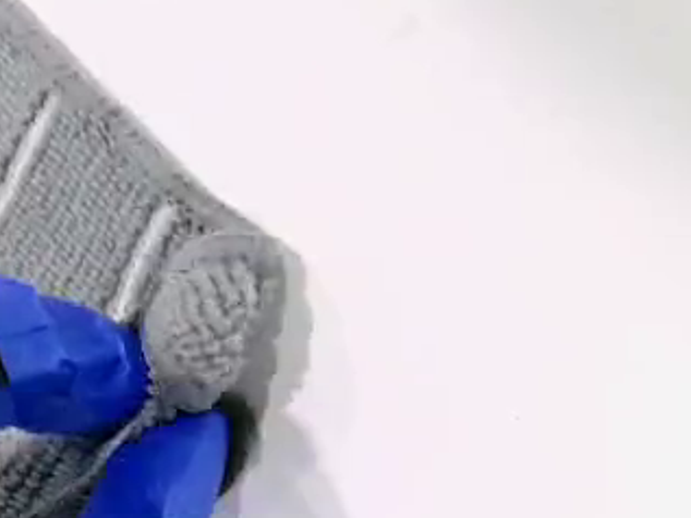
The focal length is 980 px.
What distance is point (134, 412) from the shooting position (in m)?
0.140

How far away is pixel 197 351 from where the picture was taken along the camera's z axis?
138mm

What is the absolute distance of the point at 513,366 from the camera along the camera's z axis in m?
0.130

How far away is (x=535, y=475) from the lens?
0.424 feet

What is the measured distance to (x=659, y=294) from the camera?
0.125 metres

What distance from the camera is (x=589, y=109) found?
0.418 ft

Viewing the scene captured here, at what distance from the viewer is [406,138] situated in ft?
0.441

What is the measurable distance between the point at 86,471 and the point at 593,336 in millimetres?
79

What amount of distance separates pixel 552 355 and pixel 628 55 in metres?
0.039

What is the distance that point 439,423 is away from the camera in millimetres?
133

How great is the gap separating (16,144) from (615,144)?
0.296ft

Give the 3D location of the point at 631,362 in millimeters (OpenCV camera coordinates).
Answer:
(36, 13, 126)

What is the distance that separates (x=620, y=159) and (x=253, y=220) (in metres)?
0.050

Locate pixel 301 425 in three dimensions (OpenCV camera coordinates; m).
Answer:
(-0.006, 0.024, 0.139)

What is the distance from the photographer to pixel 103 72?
15.0 centimetres

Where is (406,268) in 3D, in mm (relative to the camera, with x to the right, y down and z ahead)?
(8, 1, 134)

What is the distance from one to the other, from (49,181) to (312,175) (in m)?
0.044
